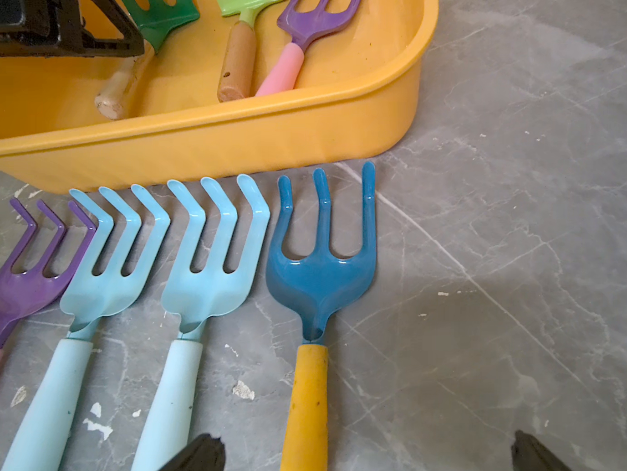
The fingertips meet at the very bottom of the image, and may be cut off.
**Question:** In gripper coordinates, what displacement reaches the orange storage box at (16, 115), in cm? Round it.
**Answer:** left by 28, up by 8, forward by 22

